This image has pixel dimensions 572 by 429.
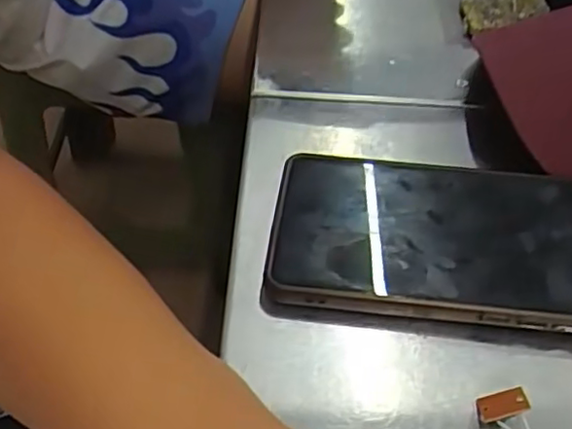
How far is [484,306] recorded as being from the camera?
243mm

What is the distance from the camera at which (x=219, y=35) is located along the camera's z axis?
69.0 cm

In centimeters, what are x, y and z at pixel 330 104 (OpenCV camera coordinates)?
(2.4, -5.9, 34.2)

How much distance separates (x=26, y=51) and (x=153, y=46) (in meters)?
0.155

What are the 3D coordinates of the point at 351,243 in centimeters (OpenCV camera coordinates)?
(2.7, 1.2, 26.3)

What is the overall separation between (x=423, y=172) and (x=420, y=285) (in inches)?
2.43

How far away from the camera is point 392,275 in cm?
25.4

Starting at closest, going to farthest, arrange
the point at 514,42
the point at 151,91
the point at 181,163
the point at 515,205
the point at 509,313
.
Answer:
the point at 509,313 → the point at 515,205 → the point at 514,42 → the point at 151,91 → the point at 181,163

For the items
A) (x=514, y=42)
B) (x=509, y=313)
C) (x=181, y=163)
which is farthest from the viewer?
(x=181, y=163)

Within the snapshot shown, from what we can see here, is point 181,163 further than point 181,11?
Yes

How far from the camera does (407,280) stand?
0.253 metres

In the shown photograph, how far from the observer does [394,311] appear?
25.0 centimetres

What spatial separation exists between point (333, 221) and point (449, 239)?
0.162 feet

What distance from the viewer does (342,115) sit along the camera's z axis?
35.0cm

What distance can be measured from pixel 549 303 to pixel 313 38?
0.445 metres

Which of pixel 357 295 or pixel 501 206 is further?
pixel 501 206

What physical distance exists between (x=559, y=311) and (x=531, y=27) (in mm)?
166

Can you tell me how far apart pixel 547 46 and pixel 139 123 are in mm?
1211

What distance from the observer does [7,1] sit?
0.702 metres

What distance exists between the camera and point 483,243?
26.1cm

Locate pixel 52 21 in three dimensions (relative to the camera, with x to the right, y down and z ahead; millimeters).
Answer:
(-250, -206, 699)

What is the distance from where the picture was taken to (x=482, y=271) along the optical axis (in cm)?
25.4

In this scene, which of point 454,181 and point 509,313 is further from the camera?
point 454,181
